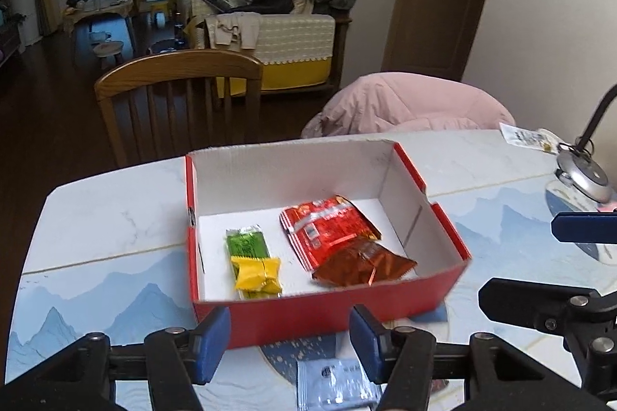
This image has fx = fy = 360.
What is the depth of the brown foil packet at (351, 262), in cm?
41.8
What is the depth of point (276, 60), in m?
1.851
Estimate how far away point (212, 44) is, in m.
1.680
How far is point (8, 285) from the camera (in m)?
1.150
